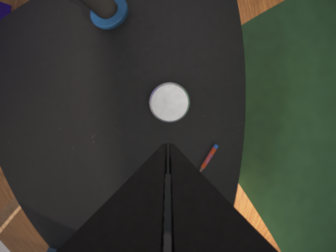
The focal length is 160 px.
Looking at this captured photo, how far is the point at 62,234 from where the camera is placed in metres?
0.514

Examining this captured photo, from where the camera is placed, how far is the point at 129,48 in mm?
331

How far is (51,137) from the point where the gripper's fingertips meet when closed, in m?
0.429

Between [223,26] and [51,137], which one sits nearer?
[223,26]

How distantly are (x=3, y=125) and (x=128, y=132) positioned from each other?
1.587 feet

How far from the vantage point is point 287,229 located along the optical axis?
19.74 inches

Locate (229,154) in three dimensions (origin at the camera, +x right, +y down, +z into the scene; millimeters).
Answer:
(166, 77, 412)

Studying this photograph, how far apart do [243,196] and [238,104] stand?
3.854 feet

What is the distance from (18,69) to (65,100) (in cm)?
21.1

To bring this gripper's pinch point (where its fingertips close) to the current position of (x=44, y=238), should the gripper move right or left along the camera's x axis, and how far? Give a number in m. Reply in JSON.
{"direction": "left", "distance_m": 0.659}

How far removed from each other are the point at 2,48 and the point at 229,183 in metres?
0.861

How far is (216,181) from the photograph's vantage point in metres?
0.436

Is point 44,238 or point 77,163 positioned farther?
point 44,238

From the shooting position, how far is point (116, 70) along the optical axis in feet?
1.130

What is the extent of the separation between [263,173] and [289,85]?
502mm

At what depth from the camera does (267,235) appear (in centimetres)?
146.8

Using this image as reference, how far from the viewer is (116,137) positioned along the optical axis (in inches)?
15.32

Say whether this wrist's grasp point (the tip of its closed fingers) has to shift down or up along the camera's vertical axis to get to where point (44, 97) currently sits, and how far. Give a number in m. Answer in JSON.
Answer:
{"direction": "up", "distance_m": 0.096}

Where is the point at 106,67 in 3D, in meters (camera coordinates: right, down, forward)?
(-0.142, -0.134, 0.341)

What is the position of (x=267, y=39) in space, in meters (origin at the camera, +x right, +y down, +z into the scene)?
(0.483, -0.417, 0.611)

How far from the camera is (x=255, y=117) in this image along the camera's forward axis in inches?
33.54

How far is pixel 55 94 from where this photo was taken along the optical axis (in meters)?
0.351

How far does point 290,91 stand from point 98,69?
0.695m

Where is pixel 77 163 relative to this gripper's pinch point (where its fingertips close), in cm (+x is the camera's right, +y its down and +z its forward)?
(-25.7, 8.8, 29.3)

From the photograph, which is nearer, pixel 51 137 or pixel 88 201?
pixel 51 137
